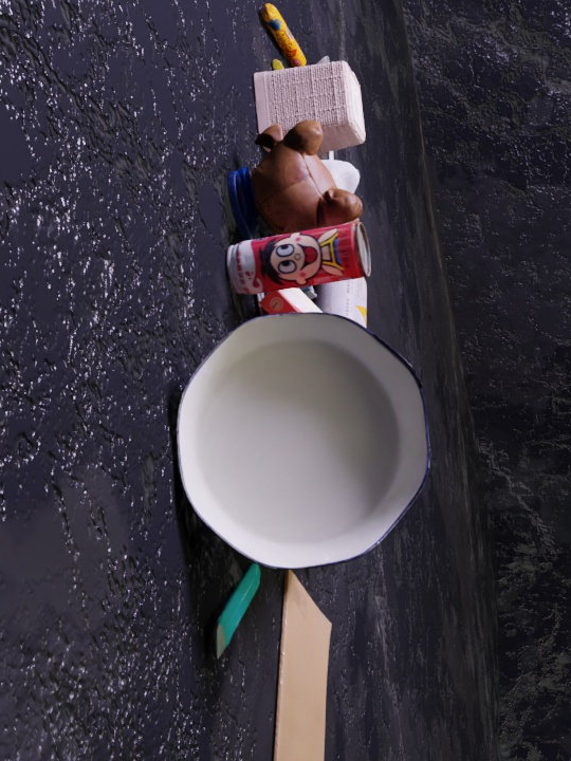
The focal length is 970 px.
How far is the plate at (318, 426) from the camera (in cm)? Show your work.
Edge pixels: (302, 313), (302, 569)
Real size across the line of sight ≈ 20.7 cm
Size in pixels = 569 − 313 = 256 px
Distance from the camera = focal length × real size / size in pixels = 970 × 20.7 / 256 = 78.4 cm
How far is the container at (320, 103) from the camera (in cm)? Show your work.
Edge pixels: (255, 107), (362, 107)
Real size across the line of sight ≈ 12.6 cm
Size in pixels = 362 − 255 = 107 px
Distance from the camera = focal length × real size / size in pixels = 970 × 12.6 / 107 = 114.2 cm
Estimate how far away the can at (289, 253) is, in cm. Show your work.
Edge pixels: (227, 270), (369, 248)
Real size across the line of sight ≈ 14.1 cm
Size in pixels = √((369 − 227)² + (270 − 248)²) = 144 px
Distance from the camera = focal length × real size / size in pixels = 970 × 14.1 / 144 = 95.0 cm
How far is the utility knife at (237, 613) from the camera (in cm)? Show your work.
Edge pixels: (260, 567), (214, 655)
Real size across the line of sight ≈ 8.6 cm
Size in pixels = √((260 − 214)² + (655 − 567)²) = 99 px
Distance from the camera = focal length × real size / size in pixels = 970 × 8.6 / 99 = 84.3 cm
